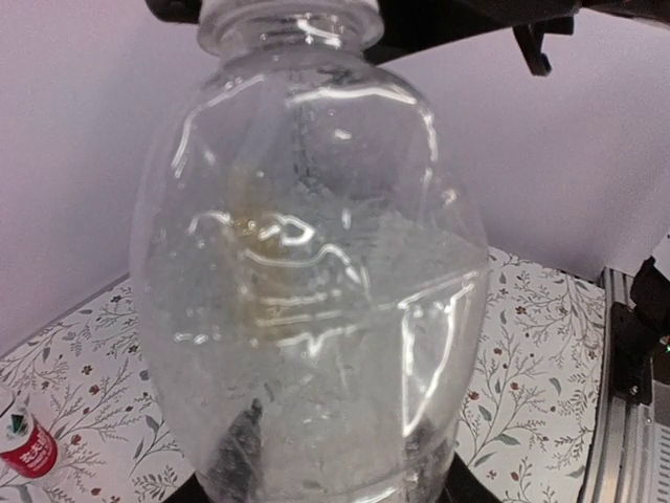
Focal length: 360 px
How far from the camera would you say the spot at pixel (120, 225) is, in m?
0.540 metres.
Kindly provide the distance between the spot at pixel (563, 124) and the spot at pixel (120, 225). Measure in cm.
Close to 77.2 centimetres.
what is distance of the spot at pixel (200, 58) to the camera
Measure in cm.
I'd say 55.6 centimetres.
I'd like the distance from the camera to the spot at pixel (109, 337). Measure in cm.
Roughly 43.3 centimetres from the viewpoint.
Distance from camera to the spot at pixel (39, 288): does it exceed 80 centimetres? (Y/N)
N.
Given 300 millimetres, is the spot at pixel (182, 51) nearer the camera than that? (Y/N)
N.
